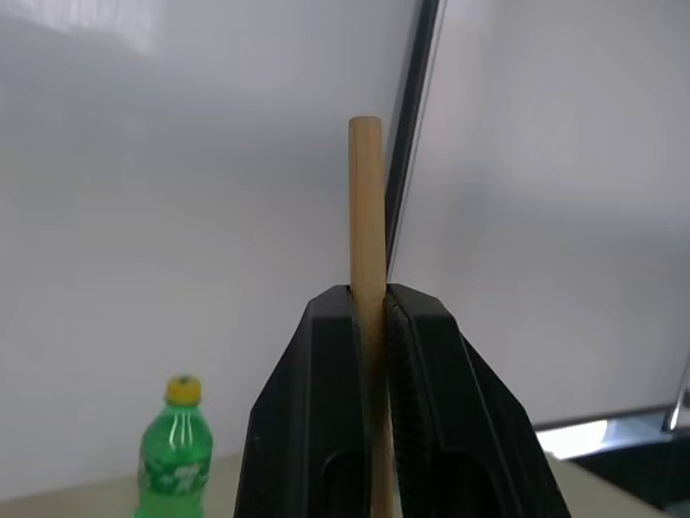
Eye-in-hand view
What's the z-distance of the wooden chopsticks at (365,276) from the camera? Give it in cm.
9.3 cm.
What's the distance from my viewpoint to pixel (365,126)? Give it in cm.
Its depth is about 10.1 cm.
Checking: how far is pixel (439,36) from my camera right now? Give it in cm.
Somewhere near 75.4 cm.
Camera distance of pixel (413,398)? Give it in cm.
Estimated at 6.8 cm.
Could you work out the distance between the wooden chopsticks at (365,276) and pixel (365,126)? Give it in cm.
Estimated: 3.1 cm.
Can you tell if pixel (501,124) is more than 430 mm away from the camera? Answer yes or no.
Yes.
